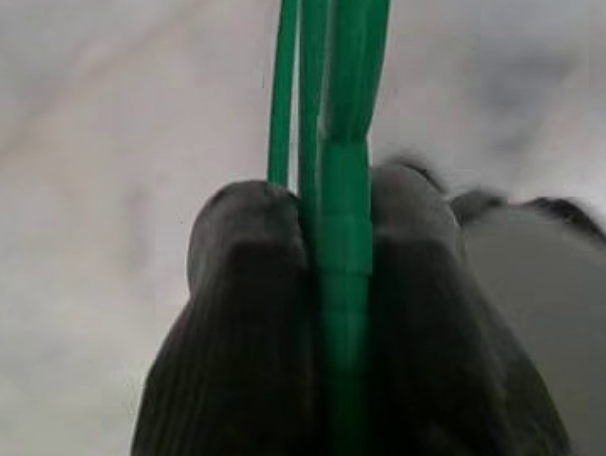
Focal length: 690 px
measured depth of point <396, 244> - 0.07 m
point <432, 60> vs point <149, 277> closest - Point <432, 60>
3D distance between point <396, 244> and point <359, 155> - 0.01 m
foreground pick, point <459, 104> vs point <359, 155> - Point <359, 155>
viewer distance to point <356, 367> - 0.06 m
